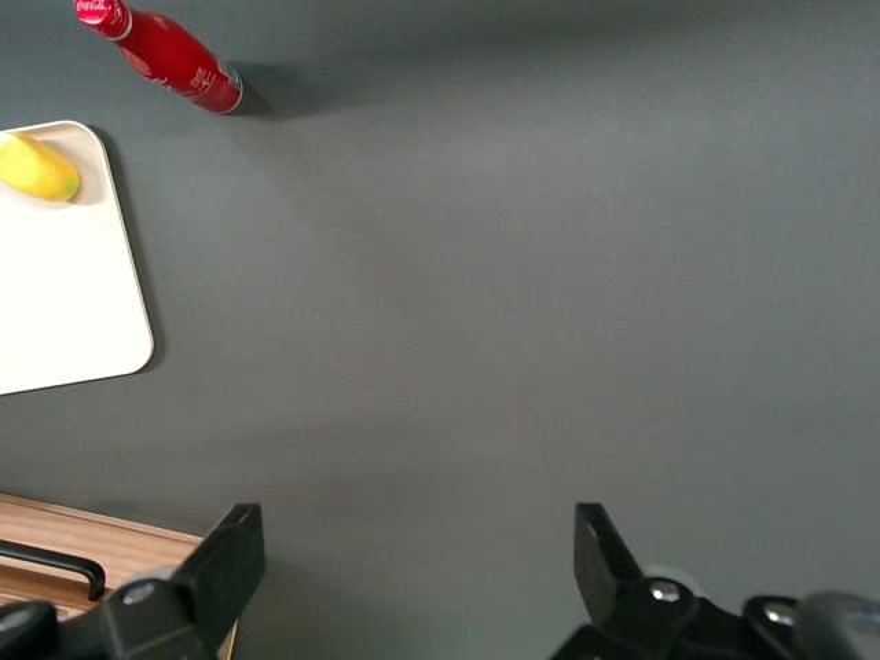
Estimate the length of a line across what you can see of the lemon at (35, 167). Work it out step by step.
Physical span ≈ 5.0 cm
Edge pixels: (23, 192), (46, 146)
Apparent span = sqrt((46 - 23)^2 + (192 - 146)^2) = 51 px
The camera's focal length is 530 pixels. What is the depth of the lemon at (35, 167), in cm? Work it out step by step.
Distance = focal length * physical span / apparent span = 530 * 5.0 / 51 = 52.0 cm
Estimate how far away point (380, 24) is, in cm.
52.7
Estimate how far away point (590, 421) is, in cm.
59.1
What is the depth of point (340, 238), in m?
0.560
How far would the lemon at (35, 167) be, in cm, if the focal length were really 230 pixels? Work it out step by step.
Distance = focal length * physical span / apparent span = 230 * 5.0 / 51 = 22.5 cm
